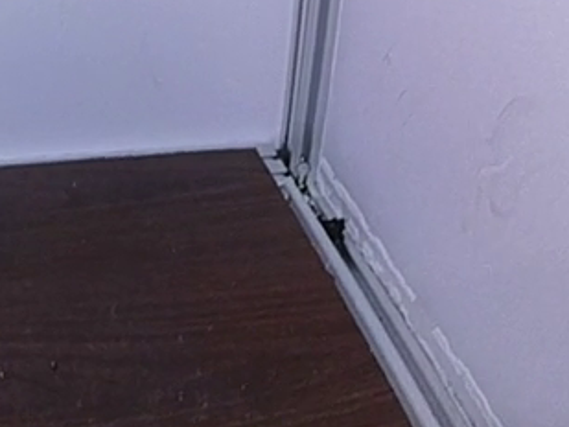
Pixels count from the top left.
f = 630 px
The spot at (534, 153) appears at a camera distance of thirty centimetres.
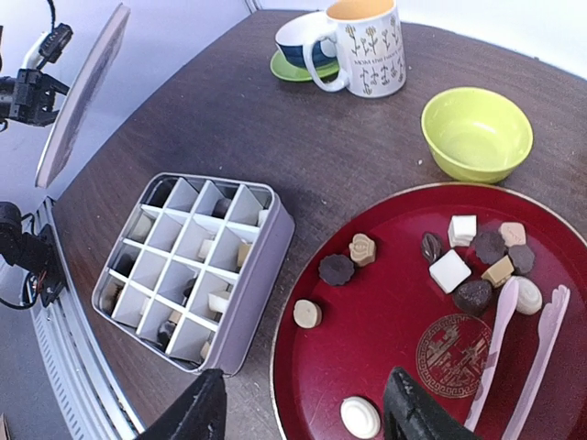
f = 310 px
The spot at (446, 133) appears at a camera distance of thirty centimetres.
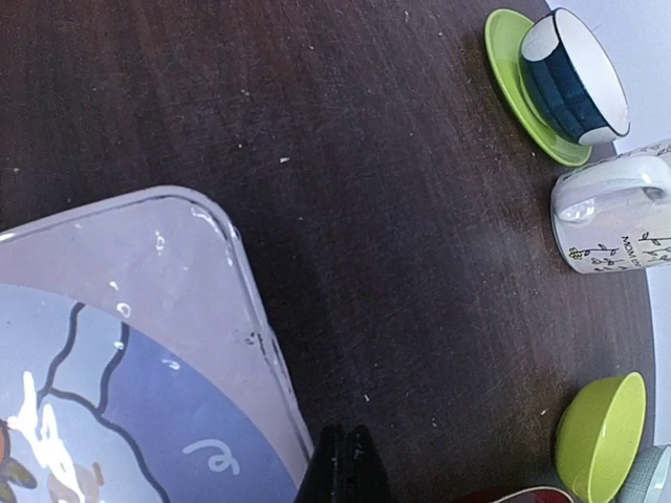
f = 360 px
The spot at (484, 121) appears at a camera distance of twenty-two centimetres.
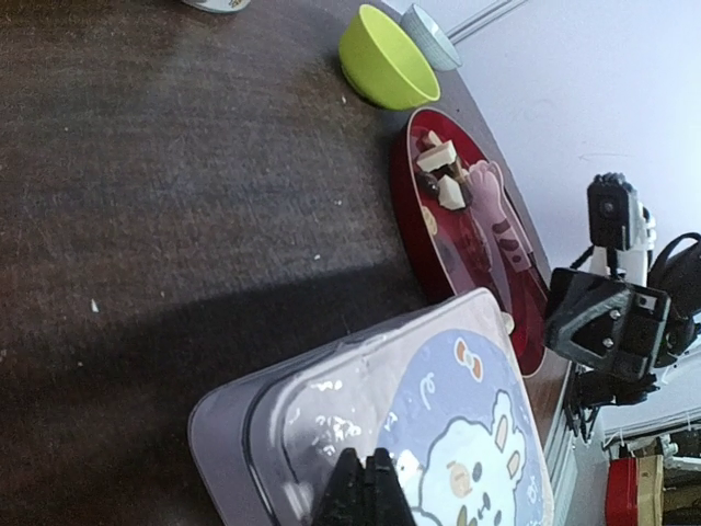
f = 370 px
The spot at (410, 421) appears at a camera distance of twelve centimetres.
